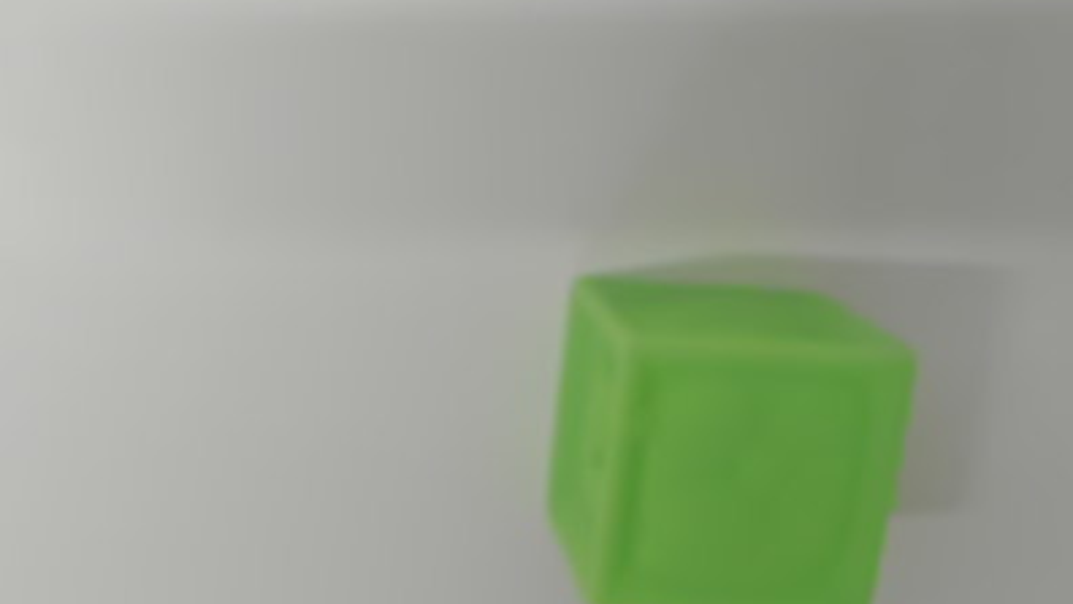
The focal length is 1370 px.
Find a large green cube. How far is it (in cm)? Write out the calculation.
Position in the image: (730, 418)
Edges: (557, 437), (897, 468)
Span in the image = √((897 - 557)² + (468 - 437)²) = 341 px
Real span ≈ 6.9 cm
Distance from the camera = focal length × real span / span in the image = 1370 × 6.9 / 341 = 27.7 cm
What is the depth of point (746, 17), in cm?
28.8
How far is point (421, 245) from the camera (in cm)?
29.9
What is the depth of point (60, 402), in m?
0.306
